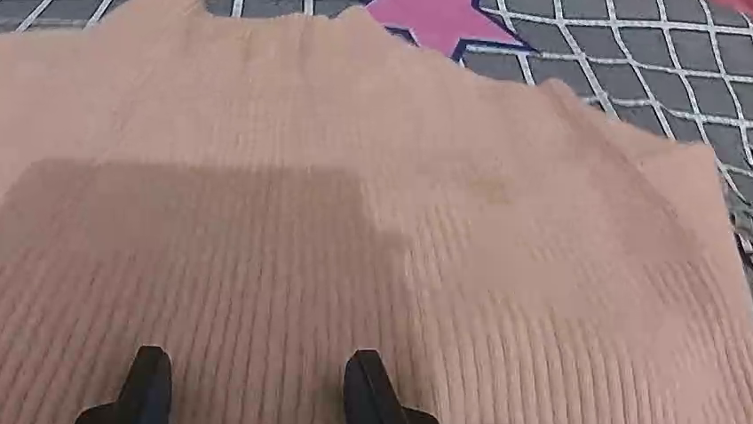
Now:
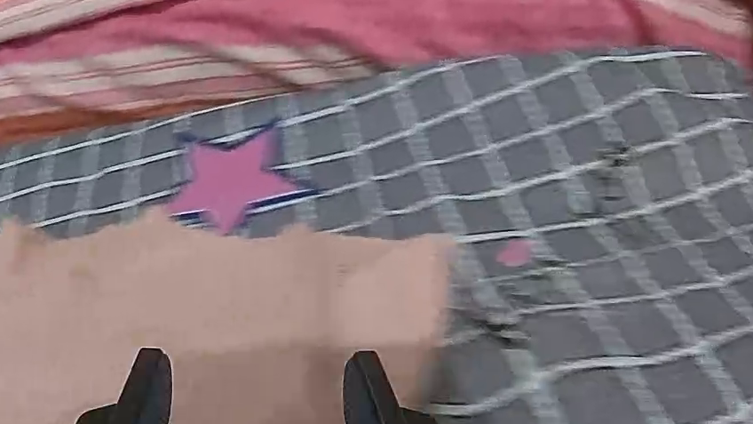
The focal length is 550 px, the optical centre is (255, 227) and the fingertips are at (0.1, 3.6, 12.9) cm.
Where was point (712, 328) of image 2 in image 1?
out of view
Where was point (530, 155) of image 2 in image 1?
[713, 93]
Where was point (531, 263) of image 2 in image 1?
[734, 197]
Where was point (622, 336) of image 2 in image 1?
out of view
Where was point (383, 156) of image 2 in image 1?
[588, 38]
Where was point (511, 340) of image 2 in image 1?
out of view
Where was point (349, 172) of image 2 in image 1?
[561, 41]
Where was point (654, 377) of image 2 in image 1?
out of view
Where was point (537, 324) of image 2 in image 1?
out of view
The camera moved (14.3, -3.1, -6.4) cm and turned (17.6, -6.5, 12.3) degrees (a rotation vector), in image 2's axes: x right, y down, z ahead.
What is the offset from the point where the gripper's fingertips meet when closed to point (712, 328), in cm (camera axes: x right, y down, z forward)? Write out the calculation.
Match in image 1: out of view, so can't triangulate
Depth by eye ≈ 17.5 cm
Right of the camera ≈ 20.0 cm
Down from the camera ≈ 4.4 cm
From the fingertips = (right, down, depth) − fingertips = (20.0, 4.4, 17.5) − (0.1, 3.6, 12.9) = (19.9, 0.8, 4.6) cm
Would closing now pinch that exact spot? no
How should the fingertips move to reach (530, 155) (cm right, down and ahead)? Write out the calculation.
Match in image 1: (713, 93)
Lens distortion: too large to triangulate
Depth by eye ≈ 31.5 cm
Right of the camera ≈ 17.4 cm
Down from the camera ≈ -4.6 cm
From the fingertips = (right, down, depth) − fingertips = (17.4, -4.6, 31.5) − (0.1, 3.6, 12.9) = (17.3, -8.2, 18.6) cm
Would closing now pinch that exact spot? no
